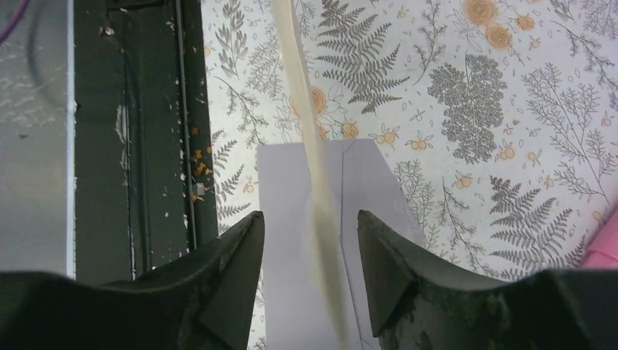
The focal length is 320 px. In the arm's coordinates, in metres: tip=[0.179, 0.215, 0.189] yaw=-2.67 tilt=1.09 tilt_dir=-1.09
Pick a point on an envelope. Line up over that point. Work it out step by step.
Envelope: pixel (366, 186)
Spot straight below the gripper: (315, 233)
Error right in the picture ≈ 0.055 m
Error up in the picture ≈ 0.050 m
Picture right, in the arm's axes = (cos(yaw), sin(yaw)) = (cos(-2.67), sin(-2.67)) = (-0.891, -0.454)
Picture up, in the arm's axes = (-sin(yaw), cos(yaw)) = (0.454, -0.891)
Move = error right × picture right + error up × picture up = 0.055 × (-0.891, -0.454) + 0.050 × (0.454, -0.891) = (-0.026, -0.070) m
Goal = tip + move = (0.179, 0.215) + (-0.026, -0.070) = (0.153, 0.145) m
Length of the move = √((-0.026)² + (-0.070)²) = 0.075 m
Already lined up (within 0.02 m)? 0.075 ≥ 0.02, so no
